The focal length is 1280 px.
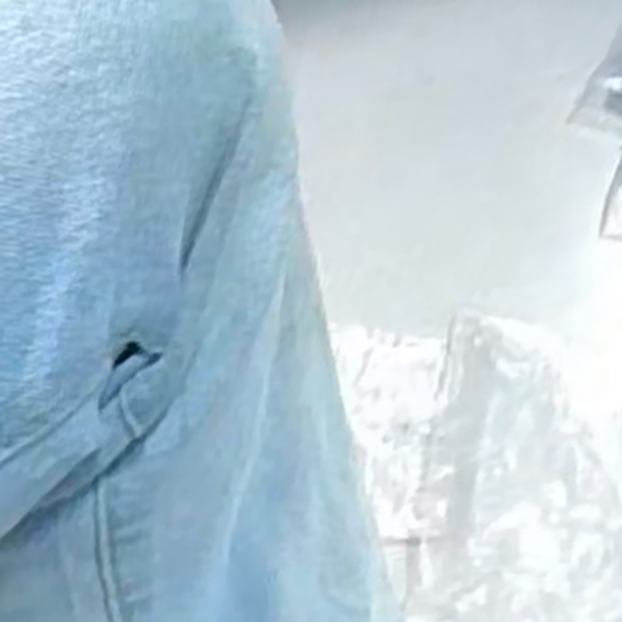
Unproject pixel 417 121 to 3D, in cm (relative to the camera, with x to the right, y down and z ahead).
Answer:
(6.8, -12.1, 83.6)

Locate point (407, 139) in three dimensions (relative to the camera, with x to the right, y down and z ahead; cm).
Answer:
(6.1, -10.9, 82.9)

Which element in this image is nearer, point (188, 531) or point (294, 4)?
point (188, 531)

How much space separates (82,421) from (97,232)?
4.0 centimetres

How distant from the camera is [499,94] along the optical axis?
2.720 ft

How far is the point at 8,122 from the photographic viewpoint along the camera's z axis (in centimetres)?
22.8

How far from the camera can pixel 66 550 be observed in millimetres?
291

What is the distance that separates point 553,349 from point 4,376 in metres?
0.501

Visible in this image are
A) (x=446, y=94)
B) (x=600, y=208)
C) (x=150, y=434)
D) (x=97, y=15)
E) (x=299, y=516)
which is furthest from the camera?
(x=446, y=94)

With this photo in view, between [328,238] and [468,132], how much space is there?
11.3 centimetres

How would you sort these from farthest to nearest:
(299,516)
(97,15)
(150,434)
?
1. (299,516)
2. (150,434)
3. (97,15)

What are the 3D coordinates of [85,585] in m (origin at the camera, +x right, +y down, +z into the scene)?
(-0.053, 0.065, 0.300)

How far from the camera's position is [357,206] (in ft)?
2.648

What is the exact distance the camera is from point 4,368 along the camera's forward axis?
239 millimetres

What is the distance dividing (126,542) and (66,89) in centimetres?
11.0

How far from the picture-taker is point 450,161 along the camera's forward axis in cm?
81.7

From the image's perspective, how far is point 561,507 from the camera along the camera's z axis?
65.0 centimetres

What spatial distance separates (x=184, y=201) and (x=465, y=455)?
0.431m

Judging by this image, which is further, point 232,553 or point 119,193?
point 232,553

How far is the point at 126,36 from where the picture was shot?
236 mm

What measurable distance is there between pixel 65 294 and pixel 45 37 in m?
0.046

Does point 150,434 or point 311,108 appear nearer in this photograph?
point 150,434

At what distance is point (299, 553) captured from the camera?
0.380m
